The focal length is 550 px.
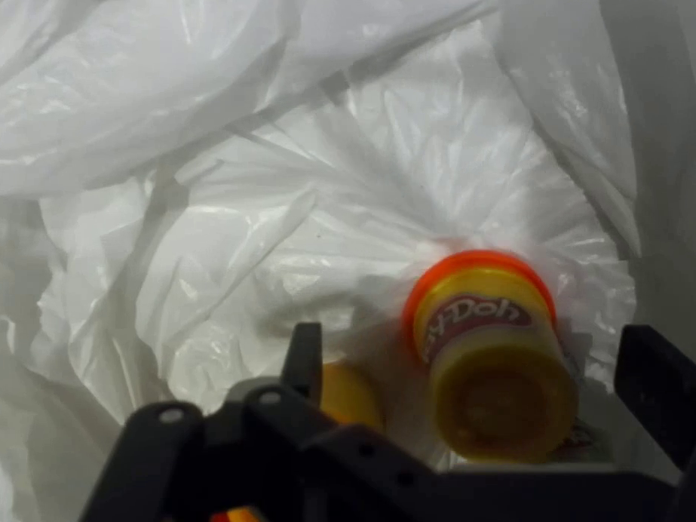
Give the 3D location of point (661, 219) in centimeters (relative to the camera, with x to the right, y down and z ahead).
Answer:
(9.8, -1.3, 16.9)

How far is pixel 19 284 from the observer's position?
0.187 metres

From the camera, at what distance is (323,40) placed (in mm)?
153

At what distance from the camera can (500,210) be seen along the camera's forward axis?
0.182 m

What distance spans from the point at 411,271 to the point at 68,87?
115 mm

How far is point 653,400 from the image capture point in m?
0.137

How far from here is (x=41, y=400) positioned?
0.605 feet

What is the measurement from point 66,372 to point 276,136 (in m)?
0.106

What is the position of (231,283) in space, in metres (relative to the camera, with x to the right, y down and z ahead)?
(-0.041, 0.008, 0.197)

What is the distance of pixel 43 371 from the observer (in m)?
0.188

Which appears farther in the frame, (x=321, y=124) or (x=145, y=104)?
(x=321, y=124)

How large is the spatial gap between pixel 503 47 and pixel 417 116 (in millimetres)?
32

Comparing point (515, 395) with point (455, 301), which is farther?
point (455, 301)

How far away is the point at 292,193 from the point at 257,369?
0.222 feet

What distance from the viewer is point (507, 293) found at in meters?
0.159

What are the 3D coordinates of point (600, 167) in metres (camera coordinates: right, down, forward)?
(0.079, -0.029, 0.171)

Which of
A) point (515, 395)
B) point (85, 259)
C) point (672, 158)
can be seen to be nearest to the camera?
point (515, 395)

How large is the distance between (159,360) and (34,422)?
43mm

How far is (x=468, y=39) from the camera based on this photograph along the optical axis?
0.167 m

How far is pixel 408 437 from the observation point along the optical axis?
0.205m

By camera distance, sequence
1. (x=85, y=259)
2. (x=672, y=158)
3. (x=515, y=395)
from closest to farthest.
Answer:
(x=515, y=395), (x=672, y=158), (x=85, y=259)

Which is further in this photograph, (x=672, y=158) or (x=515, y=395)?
(x=672, y=158)

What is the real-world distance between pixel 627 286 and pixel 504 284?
50 millimetres
